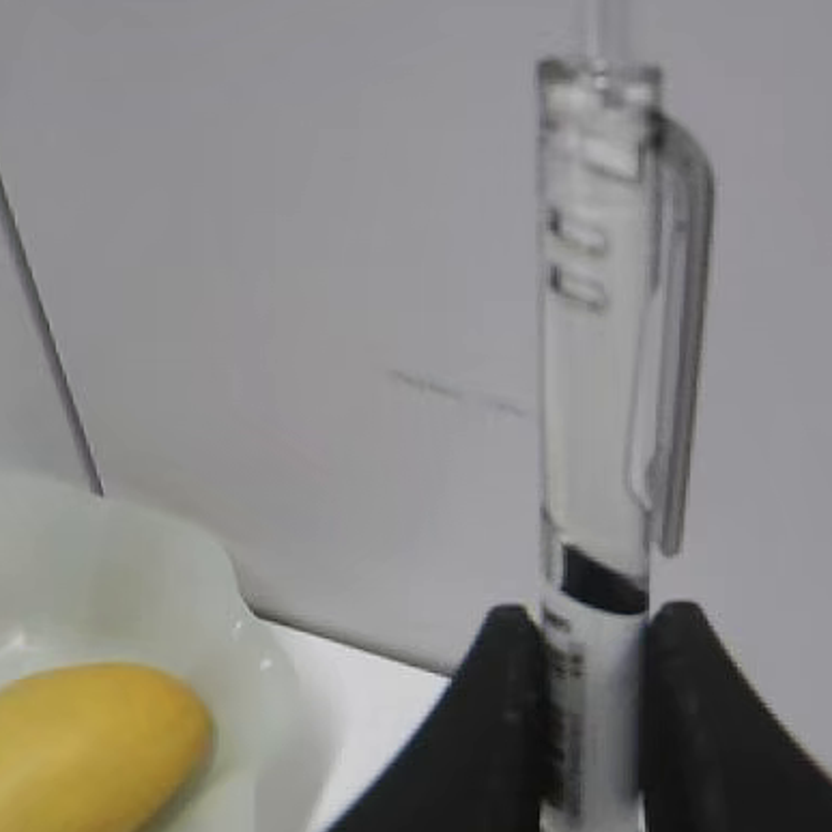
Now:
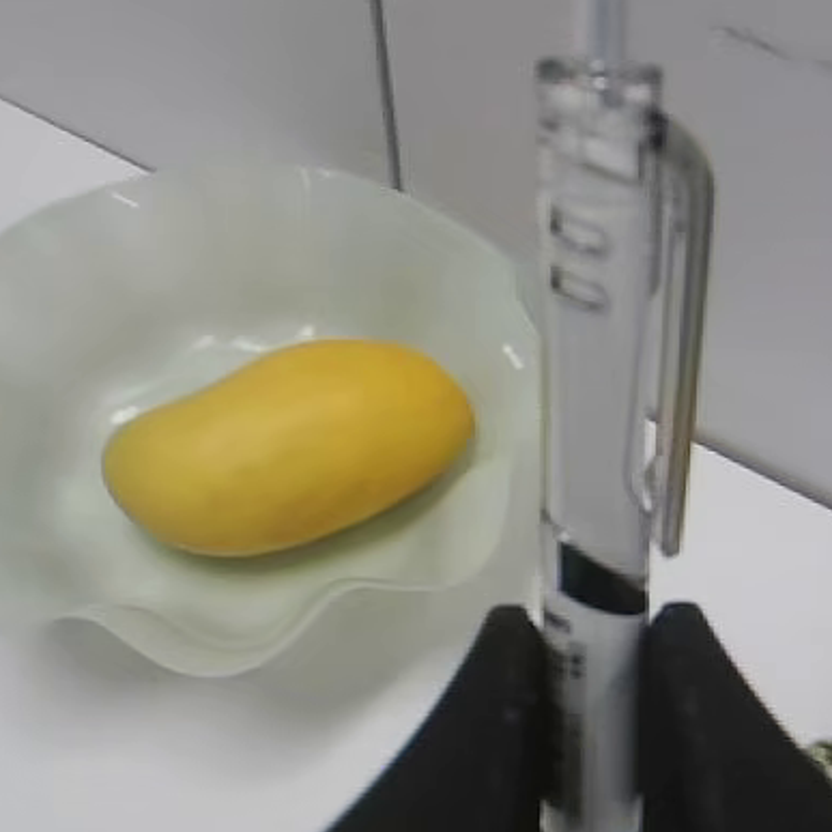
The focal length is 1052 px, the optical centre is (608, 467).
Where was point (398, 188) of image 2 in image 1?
[95, 482]
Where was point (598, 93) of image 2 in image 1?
moved
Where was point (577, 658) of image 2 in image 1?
moved
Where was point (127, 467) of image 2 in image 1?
out of view
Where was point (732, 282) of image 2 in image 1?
[446, 553]
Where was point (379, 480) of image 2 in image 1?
[121, 816]
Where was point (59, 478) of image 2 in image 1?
out of view
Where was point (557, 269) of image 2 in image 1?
moved
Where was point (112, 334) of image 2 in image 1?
out of view
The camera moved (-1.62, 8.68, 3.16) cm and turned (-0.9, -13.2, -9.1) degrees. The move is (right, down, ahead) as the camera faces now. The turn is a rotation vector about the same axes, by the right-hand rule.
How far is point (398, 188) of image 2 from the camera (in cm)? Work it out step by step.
Match in image 1: (95, 482)
Lens distortion: small
Corrected for the turn = (95, 482) rotated by (0.9, 13.2, 9.1) degrees = (373, 408)
Shift in y = 408 - 188 = 220 px
Pixels from centre = 408 - 467 = -59 px
Depth = (focal length * move down - pixels from centre * move ahead) / shift = (1052 * 8.68 - (-59) * 3.16) / 220 = (9131.36 - (-186.44)) / 220 = 9317.8 / 220 = 42.4 cm
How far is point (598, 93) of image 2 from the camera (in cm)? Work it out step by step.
Match in image 1: it moved, so can't triangulate
Depth by eye: about 9.1 cm
